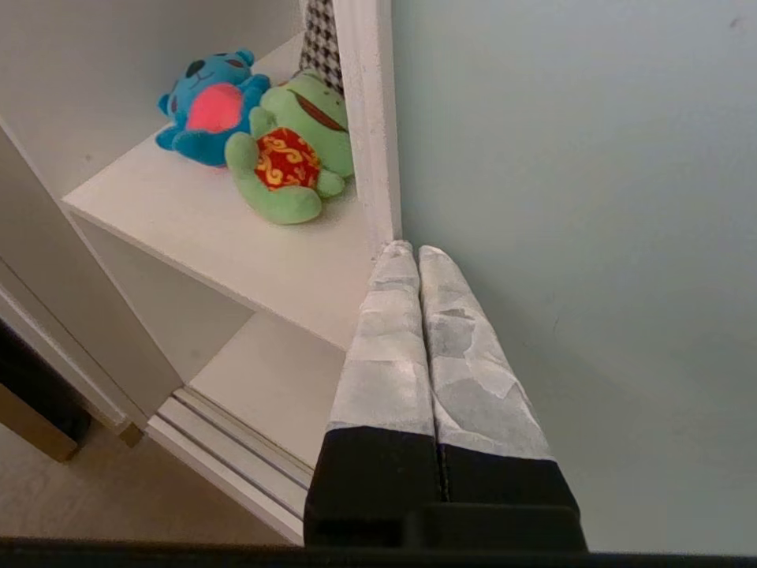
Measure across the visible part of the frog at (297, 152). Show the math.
Physical size ≈ 12.4 cm
Opposite edges: (253, 108), (339, 194)
Apparent size = √((339 − 253)² + (194 − 108)²) = 122 px
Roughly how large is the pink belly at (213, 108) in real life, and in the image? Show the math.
Physical size ≈ 5.5 cm
Opposite edges: (212, 132), (216, 84)
Apparent size = √((216 − 212)² + (132 − 84)²) = 48 px
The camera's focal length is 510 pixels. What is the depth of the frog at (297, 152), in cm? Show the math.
Distance = focal length × physical size / apparent size = 510 × 12.4 / 122 = 51.8 cm
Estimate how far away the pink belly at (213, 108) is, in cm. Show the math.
Distance = focal length × physical size / apparent size = 510 × 5.5 / 48 = 58.4 cm
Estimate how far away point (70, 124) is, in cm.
57.6
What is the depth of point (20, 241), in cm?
59.8
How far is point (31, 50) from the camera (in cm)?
51.7
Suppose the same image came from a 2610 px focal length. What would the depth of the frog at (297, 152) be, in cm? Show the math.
Distance = focal length × physical size / apparent size = 2610 × 12.4 / 122 = 265.3 cm
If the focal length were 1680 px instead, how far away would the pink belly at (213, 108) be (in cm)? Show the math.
Distance = focal length × physical size / apparent size = 1680 × 5.5 / 48 = 192.5 cm
